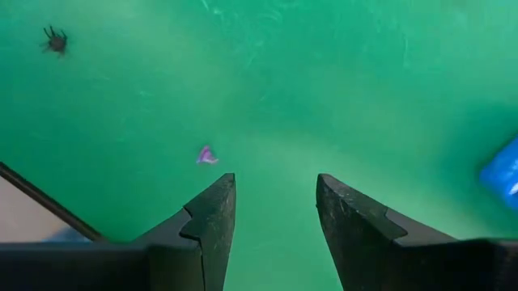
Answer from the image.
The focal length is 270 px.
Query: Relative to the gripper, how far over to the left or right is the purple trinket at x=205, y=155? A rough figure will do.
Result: Close to 7 cm left.
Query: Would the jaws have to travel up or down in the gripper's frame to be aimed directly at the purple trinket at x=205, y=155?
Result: Move down.
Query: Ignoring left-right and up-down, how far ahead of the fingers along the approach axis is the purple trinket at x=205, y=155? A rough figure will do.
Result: I'd say 19 cm.
